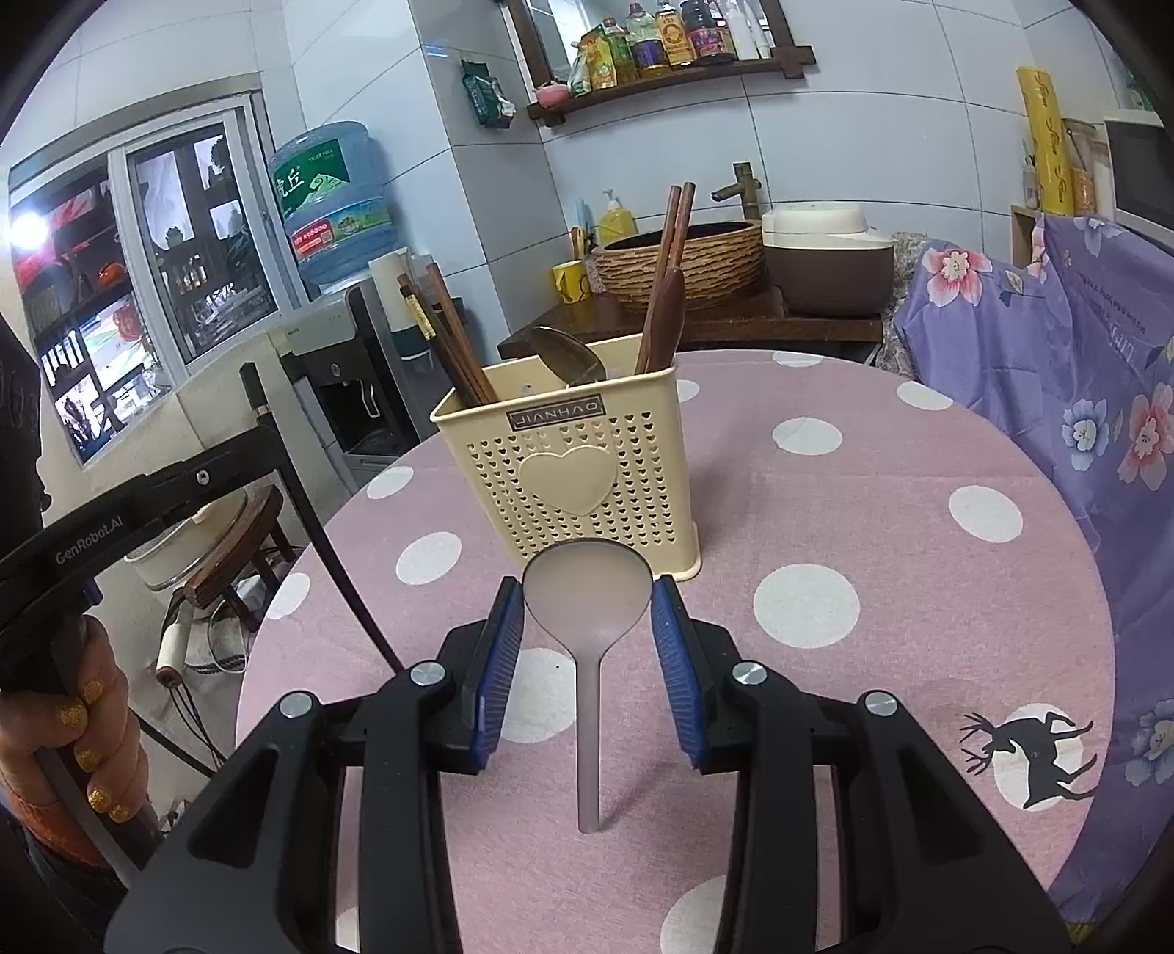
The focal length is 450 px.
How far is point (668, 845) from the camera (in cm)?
15.9
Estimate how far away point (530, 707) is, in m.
0.245
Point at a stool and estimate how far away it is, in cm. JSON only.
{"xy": [235, 543], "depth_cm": 48.7}
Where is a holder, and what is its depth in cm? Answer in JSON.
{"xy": [579, 478], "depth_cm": 25.9}
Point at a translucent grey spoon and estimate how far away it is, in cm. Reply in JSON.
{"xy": [588, 595], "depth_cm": 12.1}
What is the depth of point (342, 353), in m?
0.869
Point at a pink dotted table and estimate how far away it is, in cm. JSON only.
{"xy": [880, 529], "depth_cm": 28.0}
